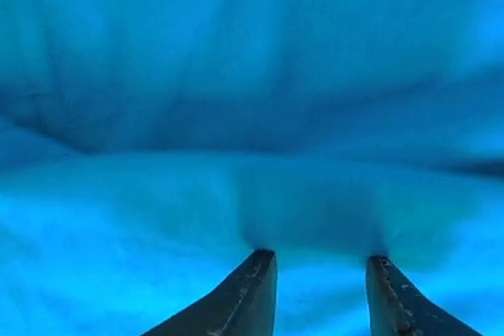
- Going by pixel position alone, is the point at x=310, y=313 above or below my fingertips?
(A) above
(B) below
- B
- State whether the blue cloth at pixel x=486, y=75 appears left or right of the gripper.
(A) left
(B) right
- B
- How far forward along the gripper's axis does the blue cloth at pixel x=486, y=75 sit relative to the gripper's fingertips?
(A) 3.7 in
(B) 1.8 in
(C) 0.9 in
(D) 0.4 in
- C
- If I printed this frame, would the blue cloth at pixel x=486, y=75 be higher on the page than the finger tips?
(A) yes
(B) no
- A
